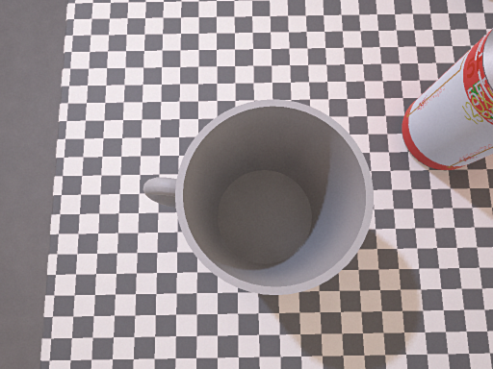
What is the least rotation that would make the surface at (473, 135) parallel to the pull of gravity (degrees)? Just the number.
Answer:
0
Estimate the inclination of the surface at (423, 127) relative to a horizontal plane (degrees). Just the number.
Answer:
90
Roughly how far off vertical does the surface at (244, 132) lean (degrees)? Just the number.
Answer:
4
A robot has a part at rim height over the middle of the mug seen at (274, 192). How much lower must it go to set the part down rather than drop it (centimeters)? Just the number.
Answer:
11.2
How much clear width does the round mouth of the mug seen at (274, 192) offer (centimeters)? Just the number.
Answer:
9.2
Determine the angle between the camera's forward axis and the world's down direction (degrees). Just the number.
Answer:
11
